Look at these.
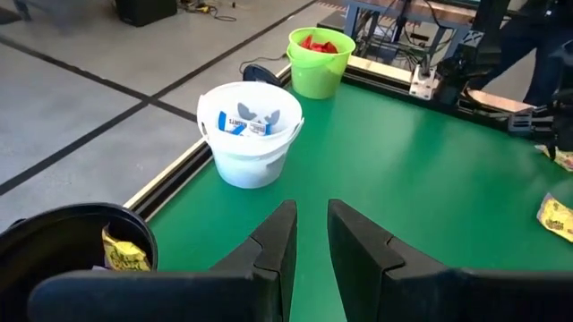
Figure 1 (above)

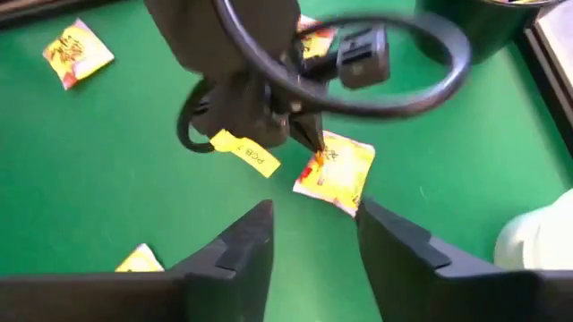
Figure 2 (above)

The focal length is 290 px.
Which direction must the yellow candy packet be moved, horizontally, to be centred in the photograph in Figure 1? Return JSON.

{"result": "left"}

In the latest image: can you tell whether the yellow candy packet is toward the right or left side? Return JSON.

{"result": "left"}

